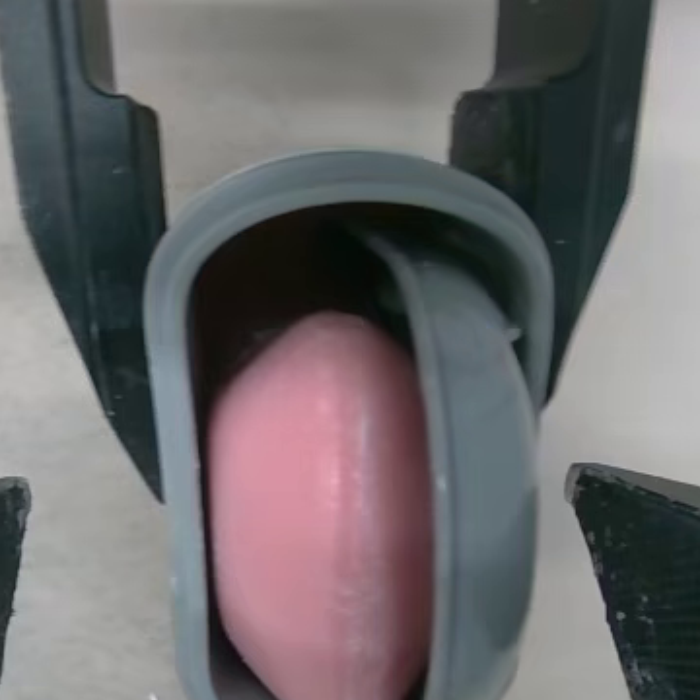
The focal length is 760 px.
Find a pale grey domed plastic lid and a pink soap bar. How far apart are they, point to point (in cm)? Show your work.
Pale grey domed plastic lid: at (481, 354), depth ≈ 7.6 cm
Pink soap bar: at (317, 436), depth ≈ 7.3 cm
Gap across the image ≈ 1.8 cm
Depth gap = 7.6 − 7.3 = 0.3 cm
Straight-line distance = √(gap across the image² + depth gap²) = √(1.8² + 0.3²) = 1.8 cm
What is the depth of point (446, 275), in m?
0.08
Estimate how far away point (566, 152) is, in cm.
8.6
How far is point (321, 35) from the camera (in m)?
0.16
